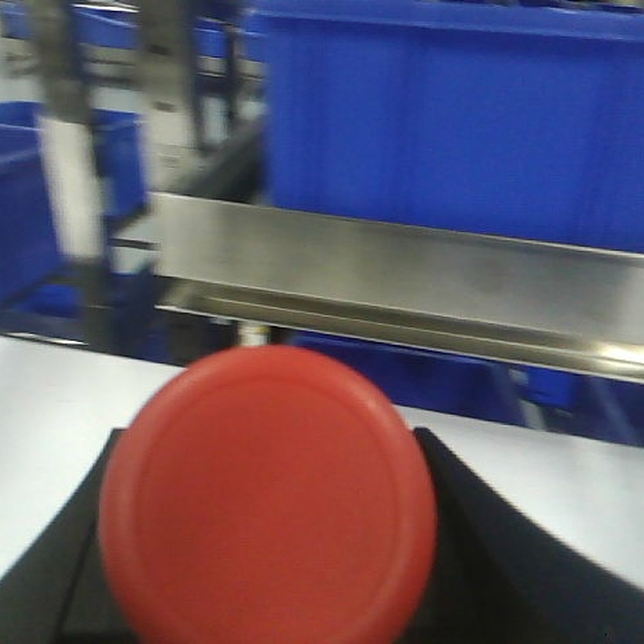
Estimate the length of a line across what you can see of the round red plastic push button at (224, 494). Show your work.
Actual span ≈ 4.2 cm
Edges: (101, 494), (435, 494)
Span in the image = 435 − 101 = 334 px
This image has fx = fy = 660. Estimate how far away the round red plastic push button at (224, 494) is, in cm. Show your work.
Distance = focal length × actual span ÷ span in the image = 660 × 4.2 ÷ 334 = 8.3 cm
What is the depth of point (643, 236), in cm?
46.9
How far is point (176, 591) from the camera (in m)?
0.078
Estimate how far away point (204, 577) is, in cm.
7.9
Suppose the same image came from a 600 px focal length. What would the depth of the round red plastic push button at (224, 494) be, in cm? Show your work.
Distance = focal length × actual span ÷ span in the image = 600 × 4.2 ÷ 334 = 7.5 cm
